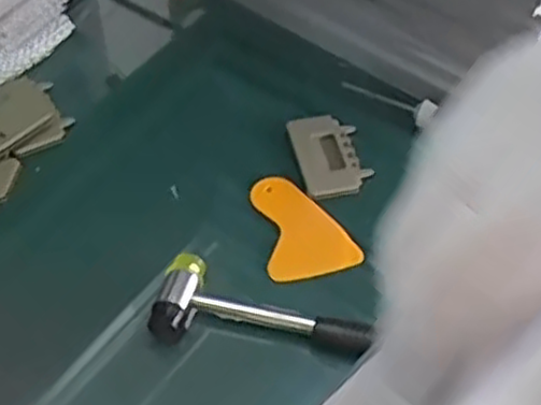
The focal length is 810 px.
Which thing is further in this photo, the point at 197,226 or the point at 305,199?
the point at 197,226

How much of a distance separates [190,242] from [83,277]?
14.9 cm

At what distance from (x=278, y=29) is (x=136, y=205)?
13.13 inches

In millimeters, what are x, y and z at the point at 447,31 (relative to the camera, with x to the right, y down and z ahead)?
(145, -140, 662)

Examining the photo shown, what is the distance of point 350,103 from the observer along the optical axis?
76.9 cm

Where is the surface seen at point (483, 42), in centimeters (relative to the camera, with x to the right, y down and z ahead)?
(16.9, -12.7, 64.0)

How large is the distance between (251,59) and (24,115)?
245 mm

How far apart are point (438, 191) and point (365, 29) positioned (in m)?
0.572

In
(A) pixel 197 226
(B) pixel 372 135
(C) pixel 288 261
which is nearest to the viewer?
(C) pixel 288 261

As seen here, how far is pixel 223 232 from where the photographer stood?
1.026 meters

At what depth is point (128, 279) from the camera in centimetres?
106.2

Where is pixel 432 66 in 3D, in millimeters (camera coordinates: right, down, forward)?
(140, -117, 694)

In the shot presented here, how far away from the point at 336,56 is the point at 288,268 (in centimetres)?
25.3

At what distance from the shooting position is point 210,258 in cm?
109.0

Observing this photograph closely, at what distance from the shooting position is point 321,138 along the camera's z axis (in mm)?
683

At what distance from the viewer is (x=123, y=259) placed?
105.0 centimetres

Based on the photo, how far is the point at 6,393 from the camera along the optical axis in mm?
939

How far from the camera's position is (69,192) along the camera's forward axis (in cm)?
100.2

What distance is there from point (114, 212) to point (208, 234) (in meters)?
0.121

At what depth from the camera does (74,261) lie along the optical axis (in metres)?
1.049

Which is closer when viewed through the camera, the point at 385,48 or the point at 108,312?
the point at 385,48

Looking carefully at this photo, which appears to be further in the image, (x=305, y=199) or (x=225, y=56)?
(x=225, y=56)

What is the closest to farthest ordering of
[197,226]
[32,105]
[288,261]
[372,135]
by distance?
[288,261] → [32,105] → [372,135] → [197,226]
